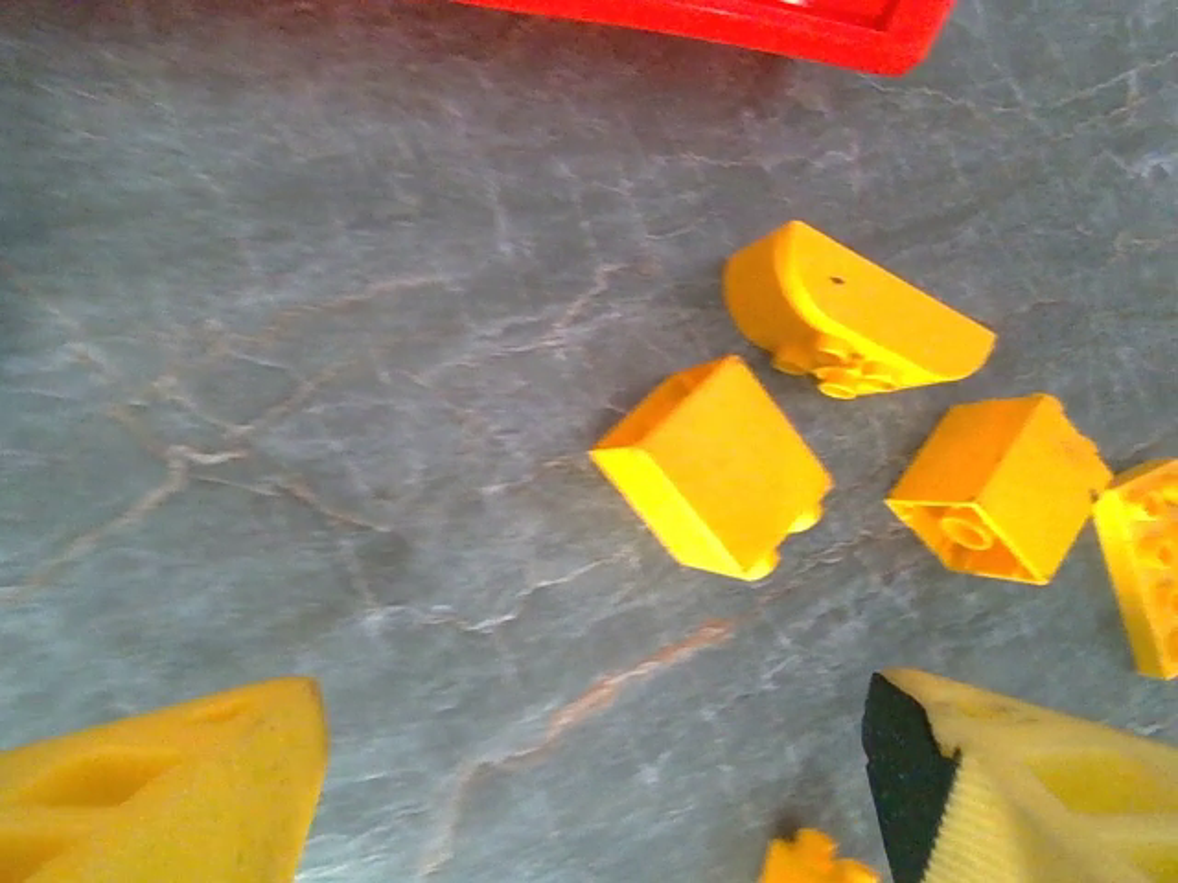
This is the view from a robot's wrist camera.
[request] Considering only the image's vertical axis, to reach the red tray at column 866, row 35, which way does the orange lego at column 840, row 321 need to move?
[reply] Up.
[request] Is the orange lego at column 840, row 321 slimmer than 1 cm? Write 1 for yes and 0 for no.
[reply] 0
